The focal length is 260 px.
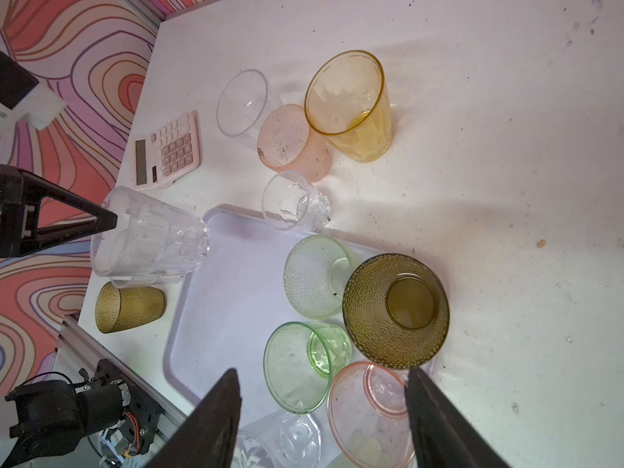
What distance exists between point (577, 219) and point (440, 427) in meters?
0.258

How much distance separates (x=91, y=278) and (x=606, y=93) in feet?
2.885

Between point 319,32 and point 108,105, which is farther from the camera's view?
point 108,105

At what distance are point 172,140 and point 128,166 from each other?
0.191m

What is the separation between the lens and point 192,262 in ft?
1.021

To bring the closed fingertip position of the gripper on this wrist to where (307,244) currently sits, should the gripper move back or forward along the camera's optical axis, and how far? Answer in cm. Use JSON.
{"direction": "forward", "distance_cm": 16.5}

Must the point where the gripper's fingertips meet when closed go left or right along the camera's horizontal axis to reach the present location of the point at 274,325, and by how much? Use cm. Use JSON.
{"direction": "left", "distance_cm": 5.1}

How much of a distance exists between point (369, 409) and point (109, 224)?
323 millimetres

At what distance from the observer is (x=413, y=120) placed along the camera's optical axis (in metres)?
0.307

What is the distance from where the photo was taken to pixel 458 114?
0.932 ft

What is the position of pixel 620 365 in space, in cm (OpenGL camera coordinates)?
(23.8, -9.5, -19.5)

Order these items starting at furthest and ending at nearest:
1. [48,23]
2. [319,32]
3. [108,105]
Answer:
[108,105] > [48,23] > [319,32]

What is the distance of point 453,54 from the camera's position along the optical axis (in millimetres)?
297

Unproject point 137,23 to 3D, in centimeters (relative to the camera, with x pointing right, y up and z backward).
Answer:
(-43.5, 49.4, -66.8)

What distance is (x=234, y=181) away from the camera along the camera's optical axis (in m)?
0.435

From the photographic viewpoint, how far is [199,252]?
31.4 cm

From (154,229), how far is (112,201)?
0.201ft

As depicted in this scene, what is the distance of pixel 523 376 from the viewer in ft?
0.726

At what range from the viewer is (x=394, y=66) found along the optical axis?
33.2 cm

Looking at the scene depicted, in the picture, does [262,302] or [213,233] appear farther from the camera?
[213,233]

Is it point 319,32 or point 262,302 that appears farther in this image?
point 319,32

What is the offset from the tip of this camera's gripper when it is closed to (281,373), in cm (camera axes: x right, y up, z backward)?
(-3.2, -8.2, -17.3)

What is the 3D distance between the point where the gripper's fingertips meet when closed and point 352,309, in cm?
11.5

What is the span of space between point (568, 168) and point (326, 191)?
243 mm

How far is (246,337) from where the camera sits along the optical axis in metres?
0.369

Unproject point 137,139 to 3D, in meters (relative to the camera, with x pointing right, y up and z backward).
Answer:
(-0.354, 0.180, -0.543)

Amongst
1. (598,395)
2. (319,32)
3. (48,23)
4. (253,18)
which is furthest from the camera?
(48,23)
